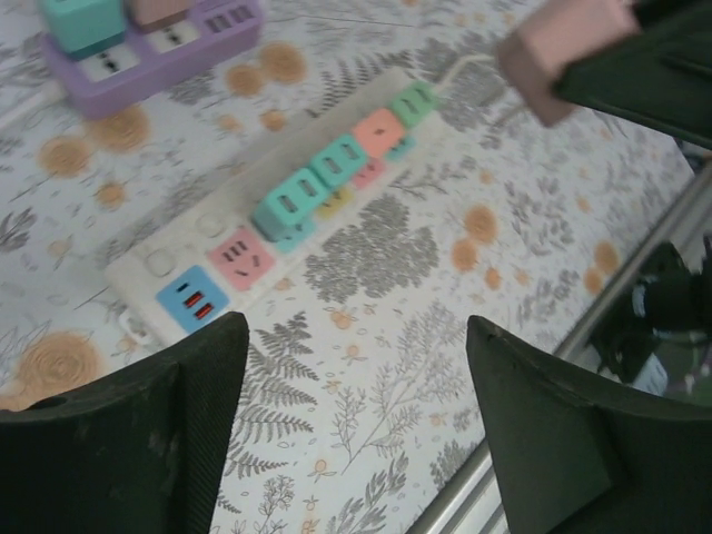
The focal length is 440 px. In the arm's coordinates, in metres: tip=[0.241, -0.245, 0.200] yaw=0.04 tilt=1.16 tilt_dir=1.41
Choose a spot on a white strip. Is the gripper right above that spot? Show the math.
White strip: at (136, 278)
Going straight down, the gripper lands at: (252, 353)
Offset right in the picture ≈ -0.080 m
Offset up in the picture ≈ 0.041 m
Picture right, in the arm's axes = (cos(yaw), sin(yaw)) = (cos(0.04), sin(0.04)) = (0.999, 0.040)
Picture up, in the arm's axes = (-sin(yaw), cos(yaw)) = (-0.040, 0.999)
Move = offset right × picture right + offset up × picture up = -0.080 × (0.999, 0.040) + 0.041 × (-0.040, 0.999) = (-0.082, 0.038) m
Target = tip + move = (0.241, -0.245) + (-0.082, 0.038) = (0.159, -0.207) m
Length of the move = √((-0.082)² + 0.038²) = 0.090 m
Lined up (within 0.02 m)? 0.090 ≥ 0.02, so no
